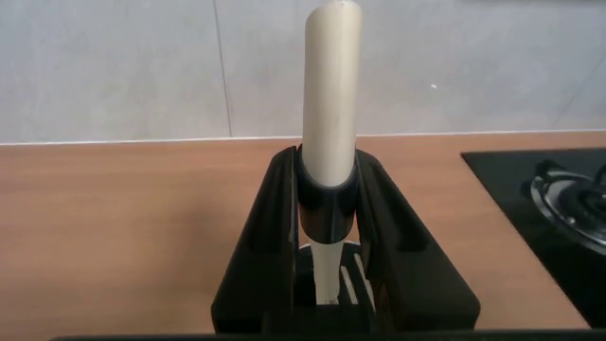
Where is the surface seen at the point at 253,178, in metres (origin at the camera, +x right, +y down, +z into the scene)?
(-0.096, 0.010, 0.597)

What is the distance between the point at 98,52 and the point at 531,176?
3.064 ft

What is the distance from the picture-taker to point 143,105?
0.632 m

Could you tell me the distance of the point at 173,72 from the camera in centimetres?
58.8

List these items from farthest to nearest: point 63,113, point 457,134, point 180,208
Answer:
1. point 457,134
2. point 63,113
3. point 180,208

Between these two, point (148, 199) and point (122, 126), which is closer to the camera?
point (148, 199)

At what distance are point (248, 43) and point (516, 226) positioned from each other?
0.613 metres

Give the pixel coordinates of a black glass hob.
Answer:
[568, 208]

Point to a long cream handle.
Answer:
(330, 85)

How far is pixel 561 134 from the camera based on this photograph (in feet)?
2.768

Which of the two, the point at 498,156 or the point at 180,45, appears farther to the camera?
the point at 498,156

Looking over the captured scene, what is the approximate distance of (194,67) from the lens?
58.7 cm

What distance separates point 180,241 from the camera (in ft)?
1.558

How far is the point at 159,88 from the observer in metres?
0.609

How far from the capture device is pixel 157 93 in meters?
0.617

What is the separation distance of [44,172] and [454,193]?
792 mm

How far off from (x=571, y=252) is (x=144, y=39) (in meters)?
0.861

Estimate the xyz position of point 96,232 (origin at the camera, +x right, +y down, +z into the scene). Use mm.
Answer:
(-321, 92, 469)

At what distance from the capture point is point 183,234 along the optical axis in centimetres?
48.4
